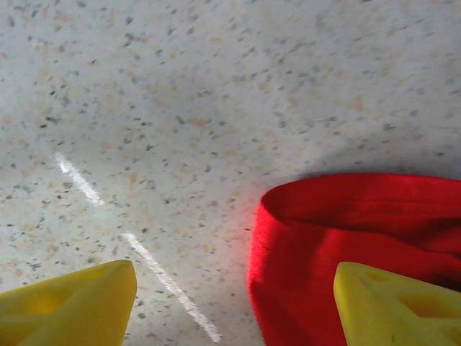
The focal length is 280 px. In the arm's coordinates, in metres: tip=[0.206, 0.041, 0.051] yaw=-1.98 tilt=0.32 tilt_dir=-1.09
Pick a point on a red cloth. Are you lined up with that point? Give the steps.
Red cloth: pixel (391, 223)
Going straight down, the gripper lands at: (216, 224)
Error right in the image ≈ 0.091 m
Error up in the image ≈ -0.004 m
Image right, in the arm's axes = (cos(yaw), sin(yaw)) = (cos(-1.98), sin(-1.98)) = (-0.398, -0.917)
Image up, in the arm's axes = (-sin(yaw), cos(yaw)) = (0.917, -0.398)
Move = error right × image right + error up × image up = 0.091 × (-0.398, -0.917) + (-0.004) × (0.917, -0.398) = (-0.040, -0.082) m
New position = tip + move = (0.206, 0.041) + (-0.040, -0.082) = (0.166, -0.041) m
Distance to move = √((-0.040)² + (-0.082)²) = 0.091 m
Lined up (within 0.02 m)? 0.091 ≥ 0.02, so no
